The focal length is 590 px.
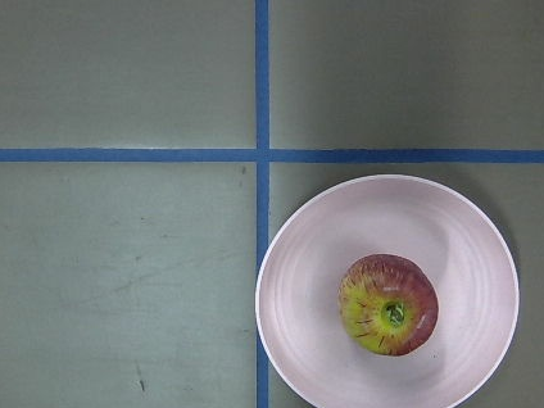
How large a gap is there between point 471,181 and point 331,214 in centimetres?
11.1

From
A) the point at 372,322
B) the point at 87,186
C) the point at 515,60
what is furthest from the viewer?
the point at 87,186

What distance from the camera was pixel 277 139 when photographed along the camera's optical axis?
461mm

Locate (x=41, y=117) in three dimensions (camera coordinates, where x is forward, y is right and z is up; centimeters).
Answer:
(46.6, -18.0, 6.8)

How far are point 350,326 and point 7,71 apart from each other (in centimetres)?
32.5

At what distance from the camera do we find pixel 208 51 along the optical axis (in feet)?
1.486

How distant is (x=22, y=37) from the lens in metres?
0.457

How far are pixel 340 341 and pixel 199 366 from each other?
0.394 feet

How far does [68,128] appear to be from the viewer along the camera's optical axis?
0.466 m

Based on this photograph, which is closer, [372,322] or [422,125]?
[372,322]

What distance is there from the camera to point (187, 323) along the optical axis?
0.488 meters

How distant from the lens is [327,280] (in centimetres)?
47.3

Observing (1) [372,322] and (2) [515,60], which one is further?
(2) [515,60]

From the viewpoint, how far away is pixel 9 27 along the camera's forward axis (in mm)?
456

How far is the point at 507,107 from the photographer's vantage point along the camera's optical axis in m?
0.450

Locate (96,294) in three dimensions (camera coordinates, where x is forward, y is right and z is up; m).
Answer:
(0.488, -0.145, -0.075)

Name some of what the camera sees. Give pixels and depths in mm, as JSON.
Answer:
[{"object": "plate", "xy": [303, 343], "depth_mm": 479}, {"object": "apple", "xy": [389, 307], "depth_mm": 404}]

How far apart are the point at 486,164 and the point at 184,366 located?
0.294 m
